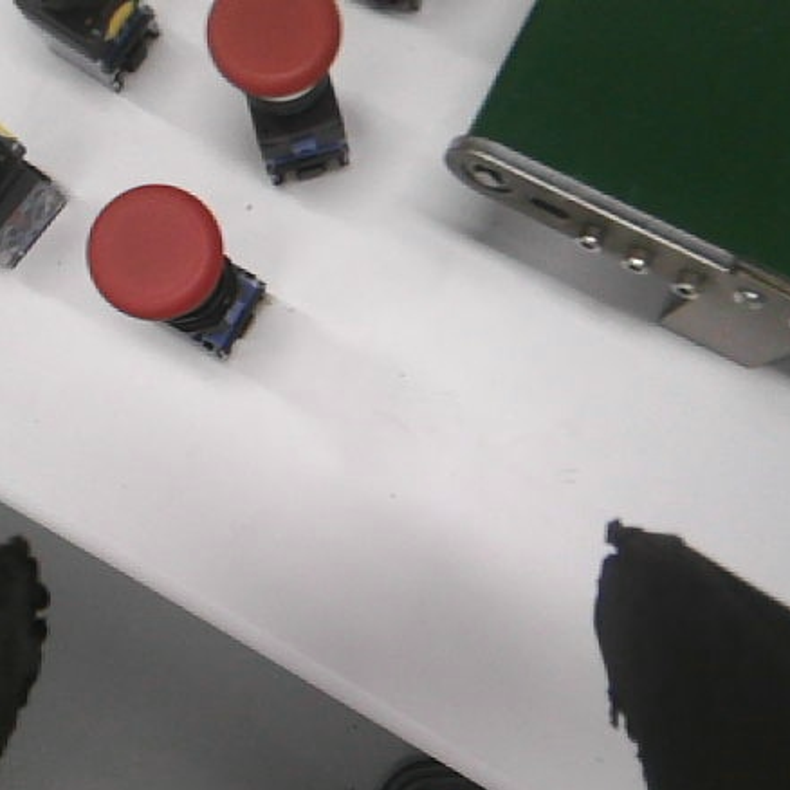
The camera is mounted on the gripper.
Query: Relative to the gripper, how far over to the left or right is the green belt located at <711, 125>? Answer in metres.
Result: right by 0.108 m
Query: How far forward, along the gripper's axis, is the green belt located at <711, 125> from the tips of the jaws? Answer in metres.
Result: 0.151 m
Query: Tool frame: the green belt located at <711, 125>'s up/down offset from the tool axis? Answer in metres.
Result: up by 0.056 m
